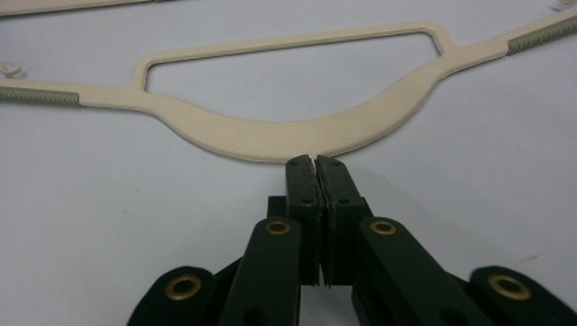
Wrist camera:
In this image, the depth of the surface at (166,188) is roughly 0.116 m.
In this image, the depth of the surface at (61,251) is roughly 0.106 m.
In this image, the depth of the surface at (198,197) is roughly 0.113 m.
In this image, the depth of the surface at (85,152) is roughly 0.126 m.
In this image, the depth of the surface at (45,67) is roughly 0.152 m.
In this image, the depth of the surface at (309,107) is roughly 0.130 m.
